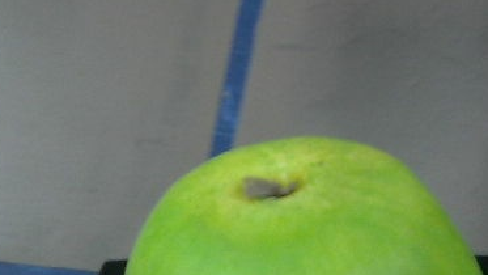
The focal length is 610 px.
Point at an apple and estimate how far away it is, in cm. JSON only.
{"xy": [295, 254], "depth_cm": 12.9}
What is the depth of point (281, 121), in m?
0.271
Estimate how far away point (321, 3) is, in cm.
26.2
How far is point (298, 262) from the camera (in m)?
0.127
